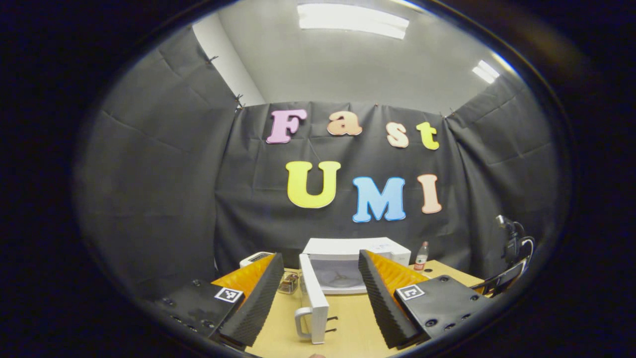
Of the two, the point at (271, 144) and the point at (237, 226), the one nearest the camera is the point at (237, 226).
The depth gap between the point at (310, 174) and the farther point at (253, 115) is 0.153 meters.
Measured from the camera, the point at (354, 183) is 0.993 meters away.
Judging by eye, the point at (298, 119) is 1.152 meters from the camera.
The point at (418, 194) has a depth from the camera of 0.948 meters.
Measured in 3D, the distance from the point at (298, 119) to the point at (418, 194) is 1.089 meters.
